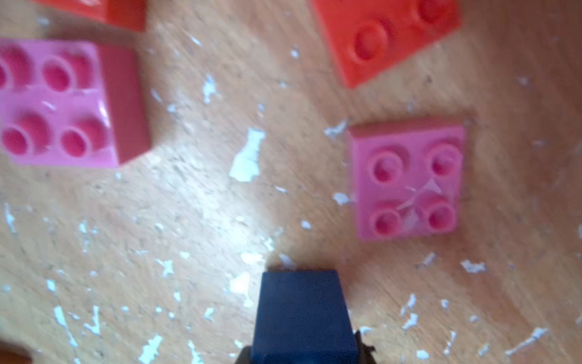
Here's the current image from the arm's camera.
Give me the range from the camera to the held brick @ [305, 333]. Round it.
around 3 inches
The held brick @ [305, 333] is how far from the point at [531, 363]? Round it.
around 5 inches
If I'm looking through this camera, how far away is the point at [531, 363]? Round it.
around 5 inches
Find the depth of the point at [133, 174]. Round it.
around 4 inches
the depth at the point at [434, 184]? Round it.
around 3 inches
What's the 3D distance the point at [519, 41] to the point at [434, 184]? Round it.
around 2 inches
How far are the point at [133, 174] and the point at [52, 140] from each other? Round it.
around 1 inch
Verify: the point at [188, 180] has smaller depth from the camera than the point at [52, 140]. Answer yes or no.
no
